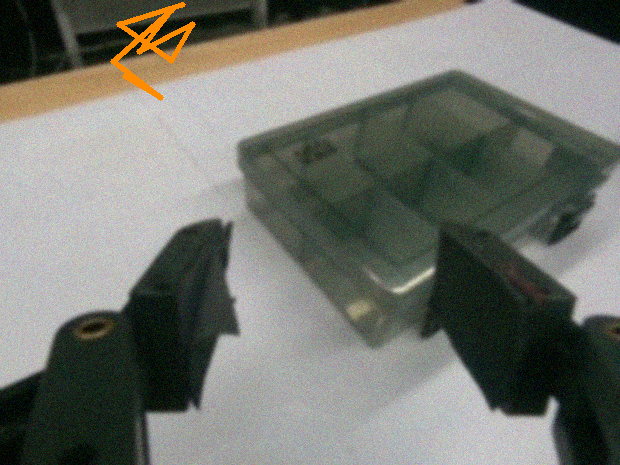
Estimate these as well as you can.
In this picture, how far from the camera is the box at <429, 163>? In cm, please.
25.6 cm

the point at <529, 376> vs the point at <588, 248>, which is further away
the point at <588, 248>

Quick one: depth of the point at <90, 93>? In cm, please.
38.8 cm

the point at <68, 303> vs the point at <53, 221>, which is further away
the point at <53, 221>

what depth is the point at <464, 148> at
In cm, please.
27.4 cm

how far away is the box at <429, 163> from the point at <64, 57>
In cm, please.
174.7 cm

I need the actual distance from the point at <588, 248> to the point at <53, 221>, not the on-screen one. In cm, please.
33.7 cm

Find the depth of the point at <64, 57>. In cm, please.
154.3 cm

